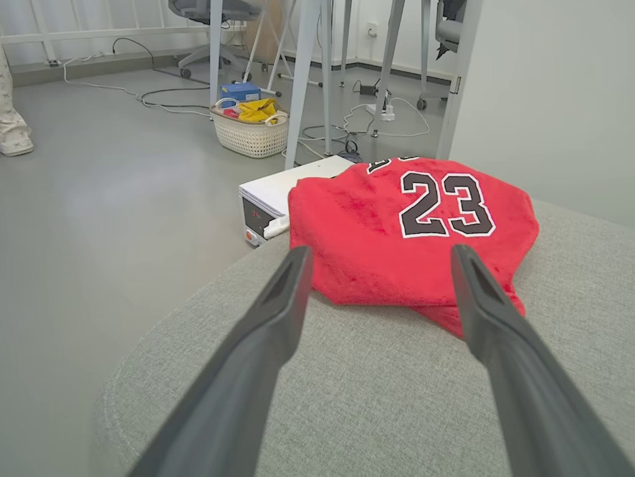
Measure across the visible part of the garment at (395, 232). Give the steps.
Actual size ≈ 20.0 cm
Edges: (288, 204), (518, 265)
Size in the image = √((518 − 288)² + (265 − 204)²) = 238 px
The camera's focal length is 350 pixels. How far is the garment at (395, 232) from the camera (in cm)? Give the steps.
Depth = focal length × actual size ÷ size in the image = 350 × 20.0 ÷ 238 = 29.4 cm
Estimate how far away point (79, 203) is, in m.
1.049
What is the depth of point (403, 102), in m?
2.296
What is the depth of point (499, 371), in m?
0.072
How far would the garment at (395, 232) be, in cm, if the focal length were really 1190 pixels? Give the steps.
Depth = focal length × actual size ÷ size in the image = 1190 × 20.0 ÷ 238 = 100.0 cm
